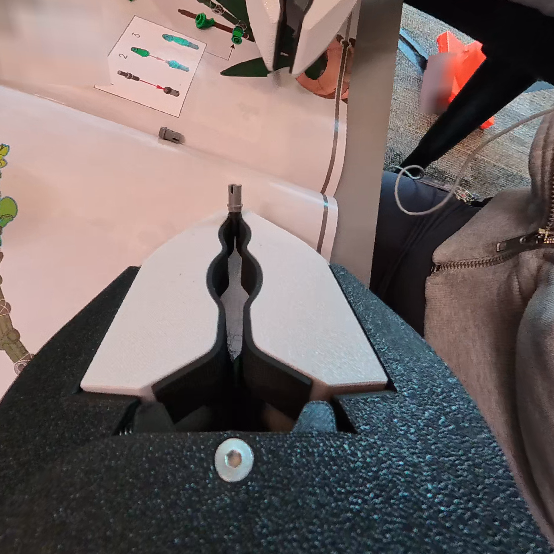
lens-to-grey zipped jacket at (536,309) distance	0.202 m
sensor-to-spot at pixel (435,279) distance	0.281 m
nearest to cam (the spot at pixel (340,79)|the small grey peg at (234,198))	the small grey peg at (234,198)
farther from camera (the spot at pixel (209,251) vs the open instruction booklet at (99,226))	the open instruction booklet at (99,226)
the spot at pixel (225,45) depth value	0.170 m
range the small grey peg at (234,198) to the grey zipped jacket at (536,309)	0.180 m
estimated depth of the spot at pixel (512,442)	0.225 m
